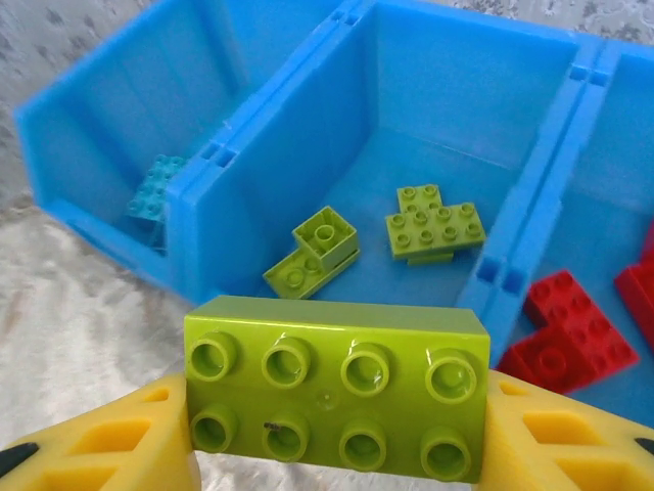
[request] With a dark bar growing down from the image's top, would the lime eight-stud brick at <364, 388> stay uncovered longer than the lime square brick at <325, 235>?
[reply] yes
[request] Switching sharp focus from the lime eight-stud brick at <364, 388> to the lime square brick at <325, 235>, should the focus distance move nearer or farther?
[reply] farther
